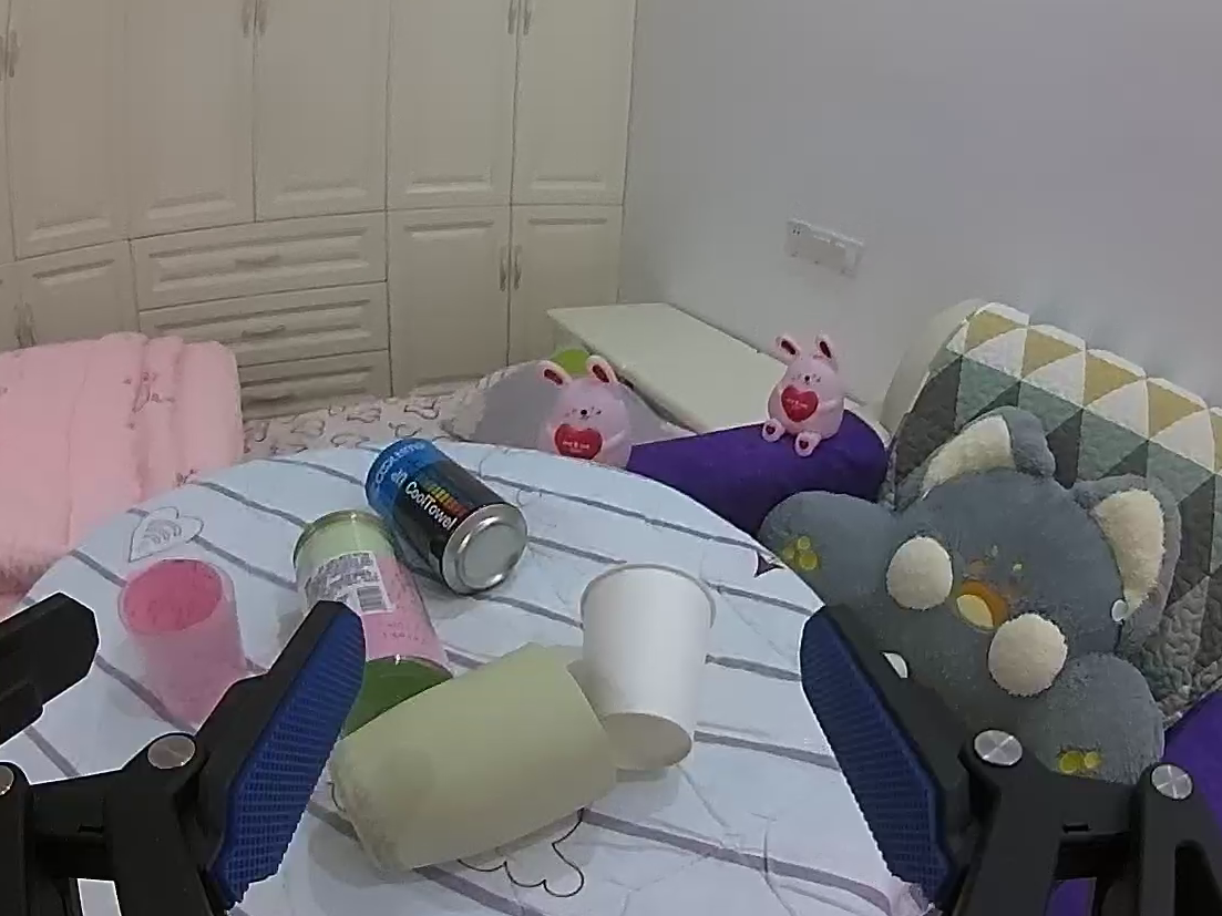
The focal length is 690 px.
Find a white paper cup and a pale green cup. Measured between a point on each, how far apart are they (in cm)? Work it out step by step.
White paper cup: at (648, 664), depth ~ 29.6 cm
Pale green cup: at (471, 769), depth ~ 23.4 cm
Difference in the image plane ~ 7.5 cm
Depth difference = 29.6 - 23.4 = 6.2 cm
Straight-line distance = sqrt(difference in the image plane**2 + depth difference**2) = sqrt(7.5**2 + 6.2**2) = 9.7 cm
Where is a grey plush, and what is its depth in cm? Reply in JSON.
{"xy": [1003, 597], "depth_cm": 65.4}
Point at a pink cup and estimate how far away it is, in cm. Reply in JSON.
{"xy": [183, 636], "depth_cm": 27.4}
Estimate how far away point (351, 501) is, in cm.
50.4
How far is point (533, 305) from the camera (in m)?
2.211
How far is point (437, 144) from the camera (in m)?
1.869
